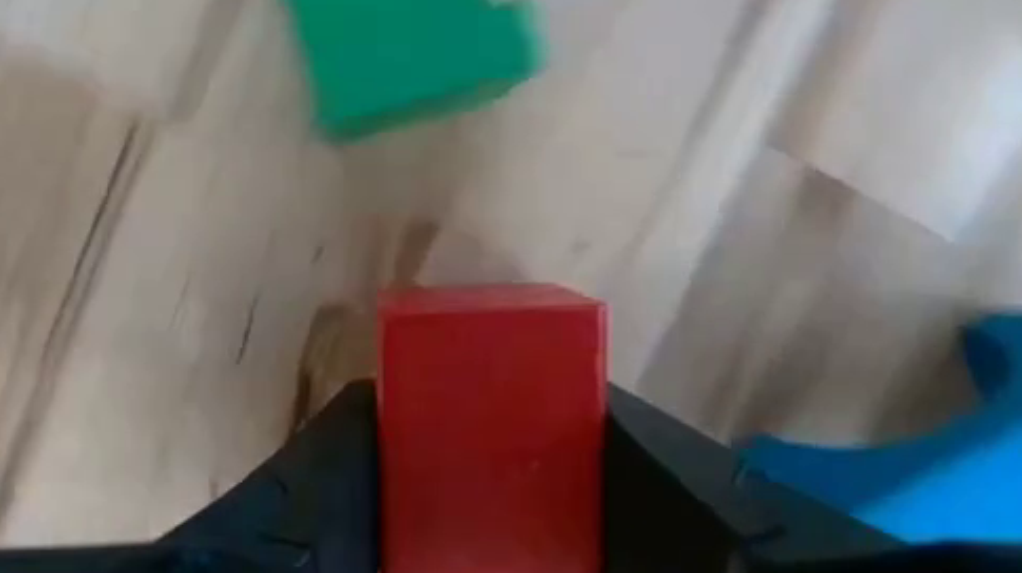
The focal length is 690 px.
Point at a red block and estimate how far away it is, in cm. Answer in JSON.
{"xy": [492, 365], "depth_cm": 8.5}
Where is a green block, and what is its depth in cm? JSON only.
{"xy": [418, 47], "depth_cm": 10.5}
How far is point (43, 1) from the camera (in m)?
0.108
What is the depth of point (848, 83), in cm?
12.1
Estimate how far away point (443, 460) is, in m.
0.086
